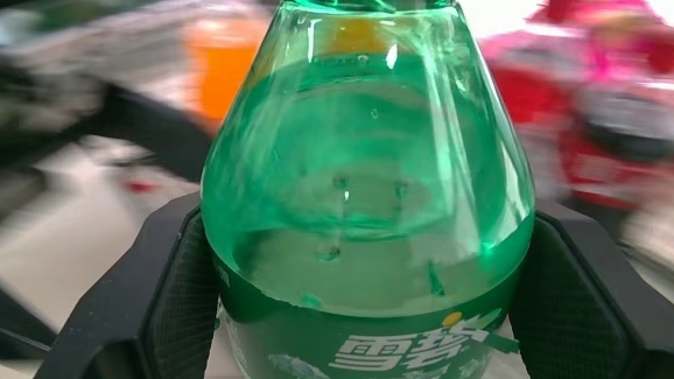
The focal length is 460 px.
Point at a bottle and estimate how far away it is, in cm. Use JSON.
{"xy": [325, 325], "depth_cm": 6.5}
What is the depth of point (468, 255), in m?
0.065
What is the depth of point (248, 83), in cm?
7.5
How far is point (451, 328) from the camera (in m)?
0.067
